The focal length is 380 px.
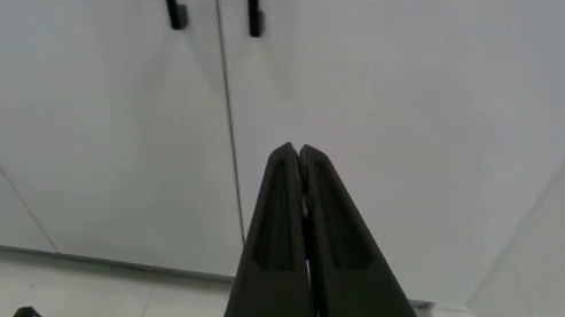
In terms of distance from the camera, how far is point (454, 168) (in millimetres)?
452

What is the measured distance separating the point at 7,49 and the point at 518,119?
58.4cm

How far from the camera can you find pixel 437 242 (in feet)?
1.761

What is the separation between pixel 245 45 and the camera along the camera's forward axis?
0.389 m

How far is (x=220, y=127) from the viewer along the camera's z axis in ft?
1.517

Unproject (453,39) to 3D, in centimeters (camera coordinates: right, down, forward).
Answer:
(16.0, -11.2, 35.8)

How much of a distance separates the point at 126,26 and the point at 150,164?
7.72 inches

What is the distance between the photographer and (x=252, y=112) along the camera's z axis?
440 millimetres

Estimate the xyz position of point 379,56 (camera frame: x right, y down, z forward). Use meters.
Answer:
(0.097, -0.101, 0.377)

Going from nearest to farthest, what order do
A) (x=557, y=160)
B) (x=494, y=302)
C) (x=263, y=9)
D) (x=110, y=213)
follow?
(x=263, y=9) < (x=557, y=160) < (x=110, y=213) < (x=494, y=302)

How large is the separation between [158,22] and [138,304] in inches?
23.55

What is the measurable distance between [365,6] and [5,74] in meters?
0.442

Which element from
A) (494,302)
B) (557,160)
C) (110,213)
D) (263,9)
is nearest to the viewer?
(263,9)

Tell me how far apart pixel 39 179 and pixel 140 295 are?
0.325 m

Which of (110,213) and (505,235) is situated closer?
(505,235)

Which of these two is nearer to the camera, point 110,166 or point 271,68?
point 271,68

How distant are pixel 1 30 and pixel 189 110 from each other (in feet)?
0.753

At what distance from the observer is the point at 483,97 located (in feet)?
1.279

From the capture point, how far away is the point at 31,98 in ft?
1.577

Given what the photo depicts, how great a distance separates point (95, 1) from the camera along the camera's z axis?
382 millimetres

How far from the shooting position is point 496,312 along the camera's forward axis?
0.735 metres

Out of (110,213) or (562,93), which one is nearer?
(562,93)

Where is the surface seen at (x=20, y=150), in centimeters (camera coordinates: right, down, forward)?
(-39.5, -1.2, 55.1)
